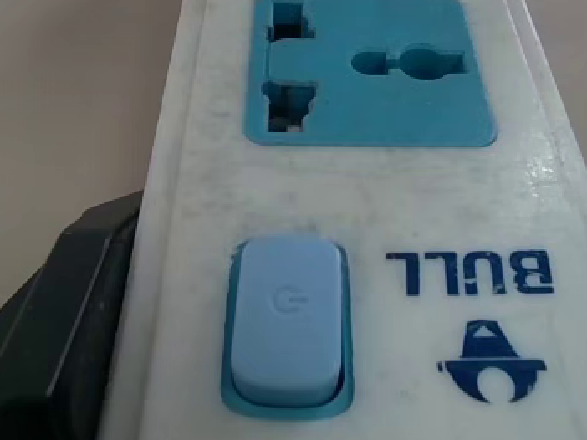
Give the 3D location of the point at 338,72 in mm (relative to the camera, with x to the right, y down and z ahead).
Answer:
(6, -21, 93)

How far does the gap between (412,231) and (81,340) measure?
38mm

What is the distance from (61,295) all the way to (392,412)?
0.036m

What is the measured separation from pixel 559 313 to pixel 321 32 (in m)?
0.053

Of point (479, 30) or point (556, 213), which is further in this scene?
point (479, 30)

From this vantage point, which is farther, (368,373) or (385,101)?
(385,101)

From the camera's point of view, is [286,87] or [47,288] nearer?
[47,288]

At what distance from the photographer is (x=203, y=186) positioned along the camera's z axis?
8.1cm

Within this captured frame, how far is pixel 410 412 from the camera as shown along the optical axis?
0.217 ft

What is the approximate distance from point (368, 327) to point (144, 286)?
0.98 inches

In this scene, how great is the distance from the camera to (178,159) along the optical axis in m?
0.084

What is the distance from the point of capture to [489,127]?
0.285ft

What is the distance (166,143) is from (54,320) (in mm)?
29

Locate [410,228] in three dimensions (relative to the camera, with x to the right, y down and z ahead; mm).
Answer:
(14, 1, 78)

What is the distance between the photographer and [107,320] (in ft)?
0.235

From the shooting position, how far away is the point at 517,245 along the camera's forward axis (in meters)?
0.076

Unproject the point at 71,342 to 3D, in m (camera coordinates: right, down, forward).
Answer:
(-0.021, 0.012, 0.064)

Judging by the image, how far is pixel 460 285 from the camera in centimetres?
7.4

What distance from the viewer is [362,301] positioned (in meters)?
0.072

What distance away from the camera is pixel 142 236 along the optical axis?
77 millimetres
